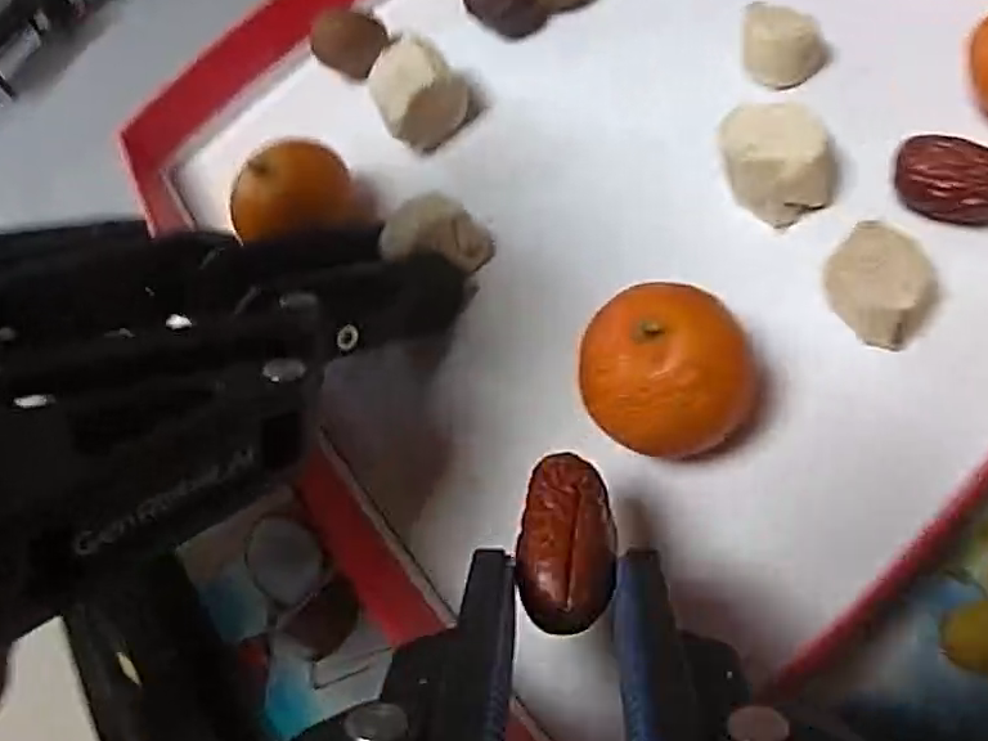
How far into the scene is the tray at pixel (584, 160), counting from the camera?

About 20.0cm from the camera.

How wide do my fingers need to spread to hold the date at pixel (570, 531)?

Best guess: 1.6cm.

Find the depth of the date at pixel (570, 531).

About 12.4cm.

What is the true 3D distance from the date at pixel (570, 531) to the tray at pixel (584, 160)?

The distance is about 11.1cm.

